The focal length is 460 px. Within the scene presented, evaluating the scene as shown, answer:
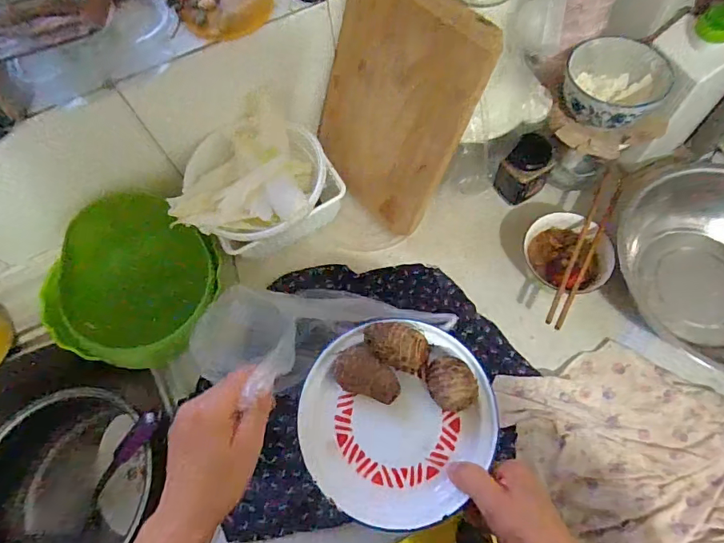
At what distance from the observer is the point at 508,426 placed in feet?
1.75

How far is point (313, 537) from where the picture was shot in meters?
0.52

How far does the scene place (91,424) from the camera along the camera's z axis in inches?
27.83

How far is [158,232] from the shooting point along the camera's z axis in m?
0.59

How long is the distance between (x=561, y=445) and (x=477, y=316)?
176mm

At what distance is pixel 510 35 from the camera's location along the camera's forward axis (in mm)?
481

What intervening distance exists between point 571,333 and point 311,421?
1.178 feet

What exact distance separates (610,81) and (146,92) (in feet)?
1.83

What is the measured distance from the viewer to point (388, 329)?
389mm

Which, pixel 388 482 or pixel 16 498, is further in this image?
pixel 16 498

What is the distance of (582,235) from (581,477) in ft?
0.93

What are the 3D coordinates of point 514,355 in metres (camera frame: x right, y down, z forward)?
(0.191, 0.104, 0.570)

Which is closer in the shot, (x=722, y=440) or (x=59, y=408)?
(x=722, y=440)

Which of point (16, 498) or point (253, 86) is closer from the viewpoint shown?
point (253, 86)

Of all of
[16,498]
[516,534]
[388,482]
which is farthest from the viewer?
[16,498]

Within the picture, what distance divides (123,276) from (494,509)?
49.0cm

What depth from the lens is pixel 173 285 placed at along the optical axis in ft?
2.01

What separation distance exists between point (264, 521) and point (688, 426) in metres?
0.49

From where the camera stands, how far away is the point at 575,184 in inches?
25.52

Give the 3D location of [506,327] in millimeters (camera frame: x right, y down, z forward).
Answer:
(186, 72, 589)

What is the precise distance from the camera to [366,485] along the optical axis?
0.38m

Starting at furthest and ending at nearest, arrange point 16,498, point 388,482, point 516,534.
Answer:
point 16,498
point 388,482
point 516,534

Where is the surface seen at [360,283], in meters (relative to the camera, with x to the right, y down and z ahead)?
(-0.001, 0.016, 0.628)
